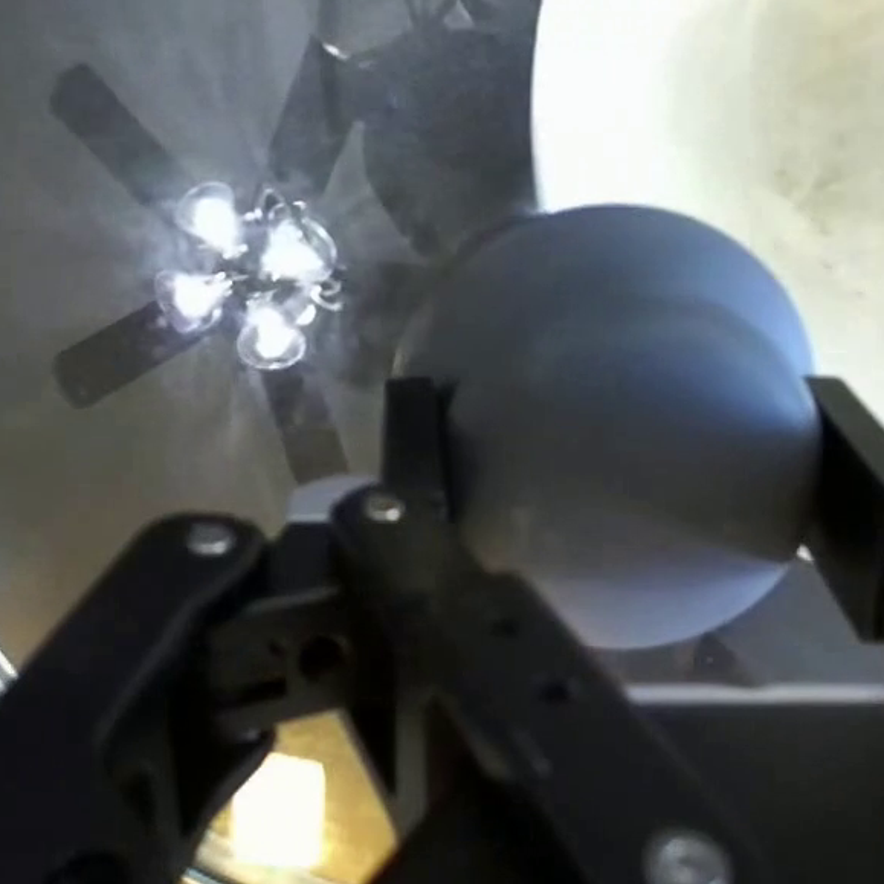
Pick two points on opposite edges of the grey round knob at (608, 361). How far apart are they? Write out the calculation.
Actual span ≈ 6.4 cm
Endpoints: (558, 212), (701, 634)
Span in the image = sqrt((701 - 558)^2 + (634 - 212)^2) = 446 px
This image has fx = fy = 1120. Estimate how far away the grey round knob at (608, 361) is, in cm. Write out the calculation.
Depth = focal length * actual span / span in the image = 1120 * 6.4 / 446 = 16.1 cm
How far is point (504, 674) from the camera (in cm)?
9.0
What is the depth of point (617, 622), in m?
0.152
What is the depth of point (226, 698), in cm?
11.4
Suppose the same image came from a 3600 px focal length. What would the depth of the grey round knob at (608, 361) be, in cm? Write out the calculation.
Depth = focal length * actual span / span in the image = 3600 * 6.4 / 446 = 51.7 cm
